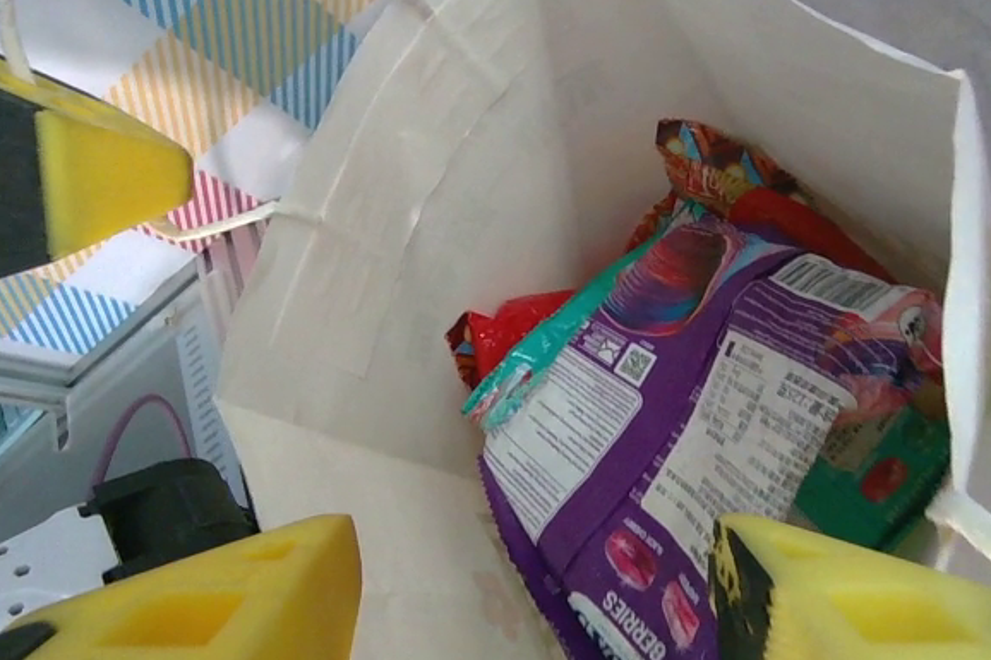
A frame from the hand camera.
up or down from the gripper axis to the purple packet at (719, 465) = down
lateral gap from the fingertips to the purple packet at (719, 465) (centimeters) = right: 5.3
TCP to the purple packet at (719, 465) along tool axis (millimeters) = 79
